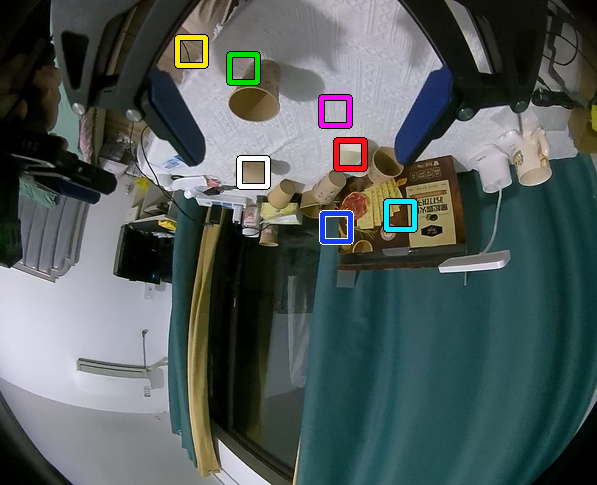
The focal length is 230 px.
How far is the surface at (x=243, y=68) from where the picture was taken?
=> Estimated at 0.292 m.
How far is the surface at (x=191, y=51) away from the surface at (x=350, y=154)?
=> approx 1.015 m
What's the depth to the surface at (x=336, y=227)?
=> Roughly 0.755 m from the viewpoint.
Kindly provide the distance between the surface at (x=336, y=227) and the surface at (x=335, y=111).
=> 0.432 m
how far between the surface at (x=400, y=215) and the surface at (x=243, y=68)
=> approx 0.449 m
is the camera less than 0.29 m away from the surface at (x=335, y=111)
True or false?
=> False
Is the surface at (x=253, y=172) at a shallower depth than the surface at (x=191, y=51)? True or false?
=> True
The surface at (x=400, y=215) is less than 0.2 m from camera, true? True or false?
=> False
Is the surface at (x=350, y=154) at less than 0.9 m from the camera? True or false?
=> True
